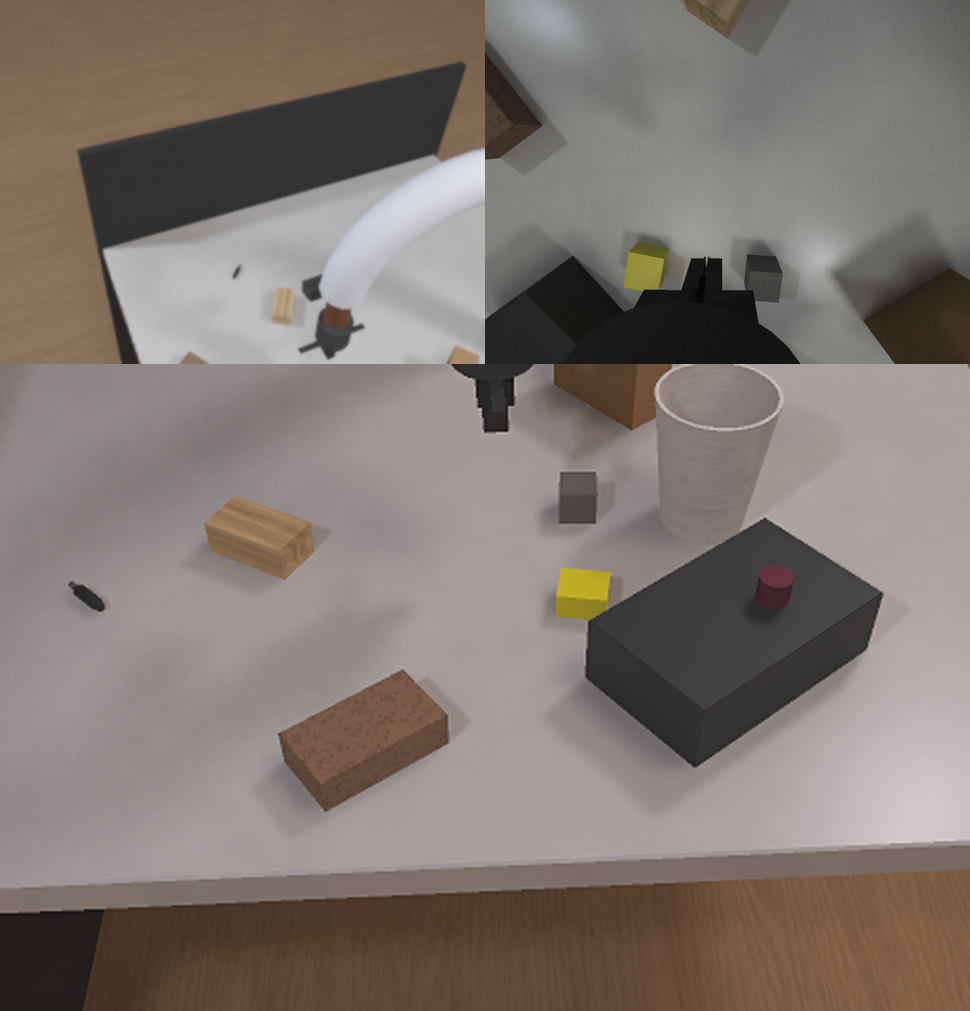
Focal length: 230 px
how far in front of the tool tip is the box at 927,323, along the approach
around 3.2 in

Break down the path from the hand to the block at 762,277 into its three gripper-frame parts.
right 1.6 in, down 2.2 in, forward 3.3 in

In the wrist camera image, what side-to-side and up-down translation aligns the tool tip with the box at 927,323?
right 7.2 in, down 3.8 in

